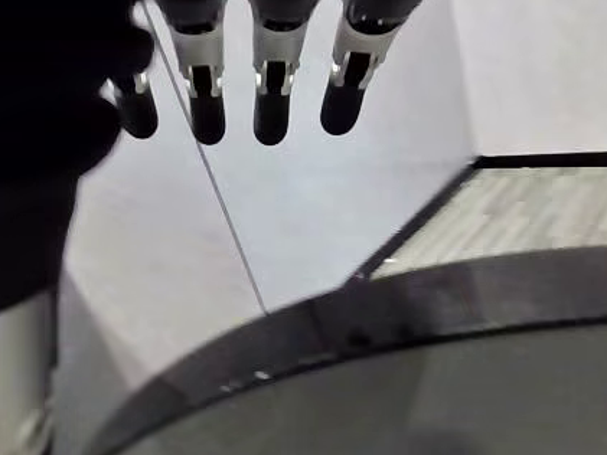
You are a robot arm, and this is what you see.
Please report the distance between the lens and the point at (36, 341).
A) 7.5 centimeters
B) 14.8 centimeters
A
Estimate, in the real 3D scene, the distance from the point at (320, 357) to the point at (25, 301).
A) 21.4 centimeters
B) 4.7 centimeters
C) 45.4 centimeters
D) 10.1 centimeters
B
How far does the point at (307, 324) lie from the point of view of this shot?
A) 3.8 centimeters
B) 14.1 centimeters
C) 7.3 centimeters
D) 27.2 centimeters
C
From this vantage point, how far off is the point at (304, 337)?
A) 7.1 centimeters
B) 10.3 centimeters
A
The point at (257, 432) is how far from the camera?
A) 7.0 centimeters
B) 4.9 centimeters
A
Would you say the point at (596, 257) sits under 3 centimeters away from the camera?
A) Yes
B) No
B
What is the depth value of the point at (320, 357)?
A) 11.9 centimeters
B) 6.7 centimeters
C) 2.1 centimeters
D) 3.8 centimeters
B
